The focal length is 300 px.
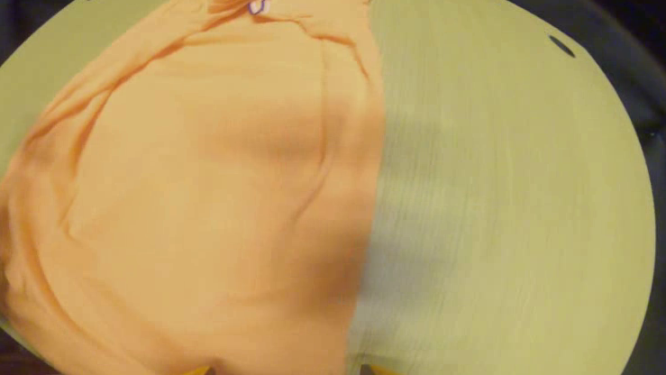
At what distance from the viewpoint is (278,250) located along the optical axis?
0.449ft

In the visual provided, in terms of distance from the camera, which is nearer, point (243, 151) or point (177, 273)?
point (177, 273)

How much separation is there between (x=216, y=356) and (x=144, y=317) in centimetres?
4.9

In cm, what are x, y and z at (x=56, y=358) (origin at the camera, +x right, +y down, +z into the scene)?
(-19.1, 12.2, 9.3)

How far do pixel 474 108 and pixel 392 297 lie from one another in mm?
156

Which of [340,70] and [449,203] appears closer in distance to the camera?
[449,203]

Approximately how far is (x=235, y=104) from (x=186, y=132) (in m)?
0.036

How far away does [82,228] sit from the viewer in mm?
129

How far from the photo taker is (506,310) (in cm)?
13.6

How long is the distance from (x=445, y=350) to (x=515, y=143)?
16.2 cm

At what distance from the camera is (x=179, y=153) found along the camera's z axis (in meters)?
0.152

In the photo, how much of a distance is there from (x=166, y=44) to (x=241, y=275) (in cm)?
21.8

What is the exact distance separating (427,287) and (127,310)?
0.555 ft

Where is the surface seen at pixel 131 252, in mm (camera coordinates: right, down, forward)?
(-113, 37, 129)

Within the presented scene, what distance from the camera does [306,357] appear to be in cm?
12.0

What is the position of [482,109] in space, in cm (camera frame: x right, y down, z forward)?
(11.0, -7.0, 18.6)

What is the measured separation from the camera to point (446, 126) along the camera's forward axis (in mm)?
175

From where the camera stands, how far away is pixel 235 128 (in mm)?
161

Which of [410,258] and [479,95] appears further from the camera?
[479,95]

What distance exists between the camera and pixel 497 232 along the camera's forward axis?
15.2cm

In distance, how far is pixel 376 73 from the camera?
180 mm
